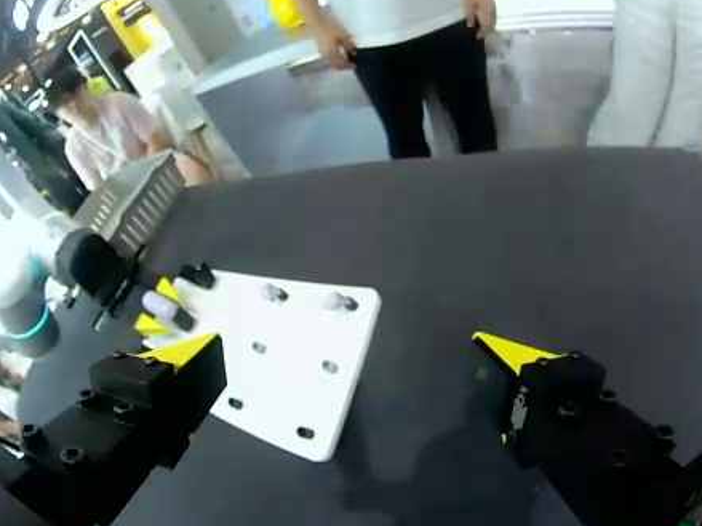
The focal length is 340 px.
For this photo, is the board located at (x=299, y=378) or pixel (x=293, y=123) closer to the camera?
the board located at (x=299, y=378)

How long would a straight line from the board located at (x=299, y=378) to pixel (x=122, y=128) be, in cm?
roughly 143.1 cm

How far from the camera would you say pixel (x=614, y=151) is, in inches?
roughly 10.8 in

